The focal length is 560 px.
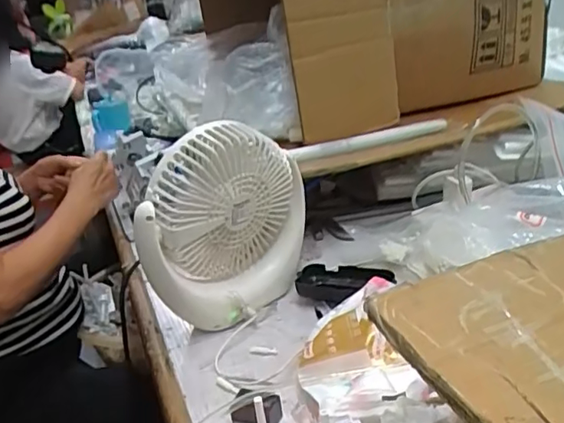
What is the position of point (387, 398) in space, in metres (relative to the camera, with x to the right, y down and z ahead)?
(0.085, 0.150, 0.448)

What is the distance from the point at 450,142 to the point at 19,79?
6.691ft

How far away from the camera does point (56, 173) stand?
1.004 meters

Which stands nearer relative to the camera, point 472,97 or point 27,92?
point 472,97

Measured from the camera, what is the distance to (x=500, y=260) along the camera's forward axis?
1.344 feet

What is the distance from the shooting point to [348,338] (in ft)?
1.660

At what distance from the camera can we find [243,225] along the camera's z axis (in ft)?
2.026

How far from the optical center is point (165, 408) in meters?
0.524

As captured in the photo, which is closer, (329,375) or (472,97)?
(329,375)

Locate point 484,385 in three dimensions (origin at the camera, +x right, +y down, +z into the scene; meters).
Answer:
(0.109, 0.094, 0.298)

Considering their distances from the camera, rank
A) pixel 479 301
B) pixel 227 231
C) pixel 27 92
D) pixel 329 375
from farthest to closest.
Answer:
pixel 27 92
pixel 227 231
pixel 329 375
pixel 479 301

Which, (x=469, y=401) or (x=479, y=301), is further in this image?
(x=479, y=301)

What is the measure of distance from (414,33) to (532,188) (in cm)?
32.8

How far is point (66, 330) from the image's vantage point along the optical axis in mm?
943

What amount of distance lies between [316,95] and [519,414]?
58.5 cm

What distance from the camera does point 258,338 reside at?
2.019 feet

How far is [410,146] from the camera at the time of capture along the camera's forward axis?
0.776 meters

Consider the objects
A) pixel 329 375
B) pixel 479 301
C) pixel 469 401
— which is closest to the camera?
pixel 469 401

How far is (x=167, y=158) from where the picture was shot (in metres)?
0.568

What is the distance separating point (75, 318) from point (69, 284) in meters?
0.058

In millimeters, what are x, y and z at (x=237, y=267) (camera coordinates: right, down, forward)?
(-52, 66, 676)

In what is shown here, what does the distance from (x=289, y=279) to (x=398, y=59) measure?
382 millimetres

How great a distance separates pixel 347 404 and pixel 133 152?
71.2cm
